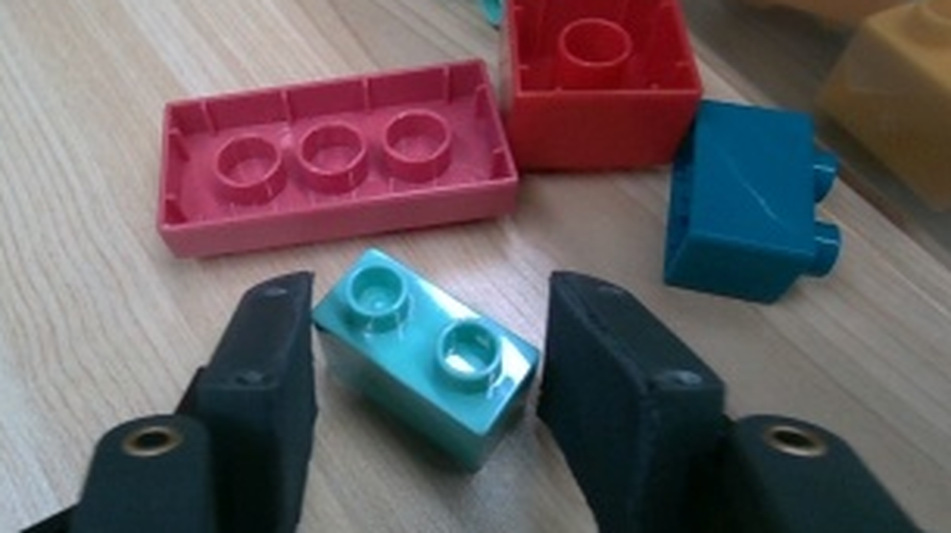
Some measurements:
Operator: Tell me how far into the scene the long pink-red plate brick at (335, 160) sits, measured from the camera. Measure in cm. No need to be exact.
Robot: It's about 13 centimetres away.
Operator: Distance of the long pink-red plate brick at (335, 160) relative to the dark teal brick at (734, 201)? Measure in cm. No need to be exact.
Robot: Roughly 7 centimetres.
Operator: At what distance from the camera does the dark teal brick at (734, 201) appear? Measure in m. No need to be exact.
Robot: It's about 0.11 metres away.
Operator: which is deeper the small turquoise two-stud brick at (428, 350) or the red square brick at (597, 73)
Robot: It would be the red square brick.
